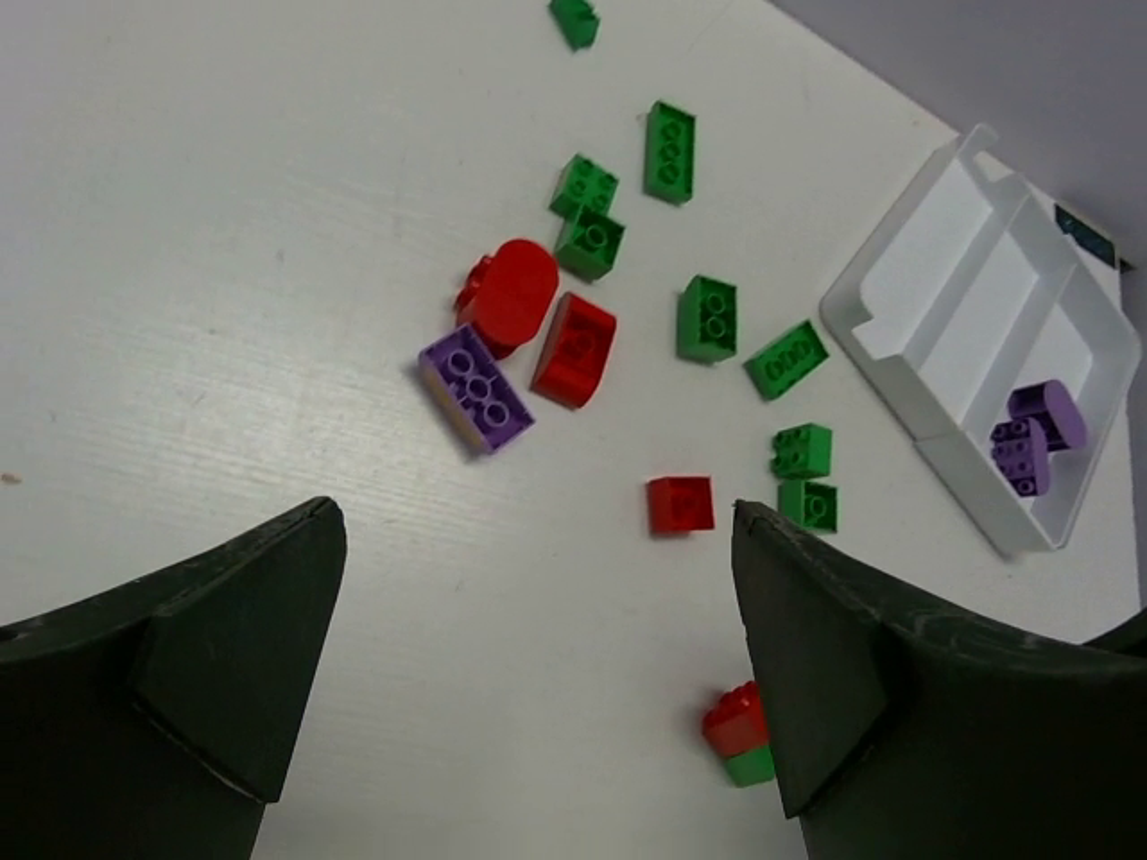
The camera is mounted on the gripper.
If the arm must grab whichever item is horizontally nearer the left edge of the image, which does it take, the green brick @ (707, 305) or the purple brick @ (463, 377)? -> the purple brick
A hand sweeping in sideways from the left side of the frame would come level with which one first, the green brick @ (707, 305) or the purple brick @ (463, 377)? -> the purple brick
